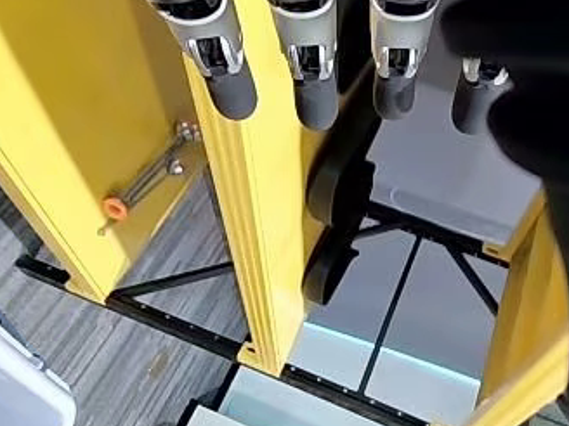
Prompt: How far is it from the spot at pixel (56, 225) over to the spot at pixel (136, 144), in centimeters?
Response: Straight line: 19 cm.

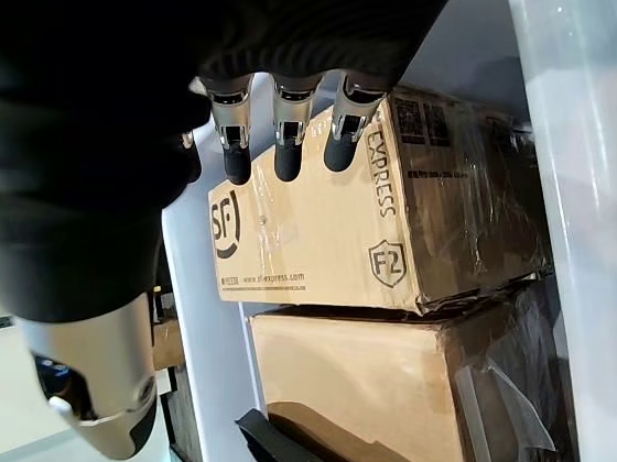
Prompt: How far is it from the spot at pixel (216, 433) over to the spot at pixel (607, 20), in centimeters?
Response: Straight line: 49 cm.

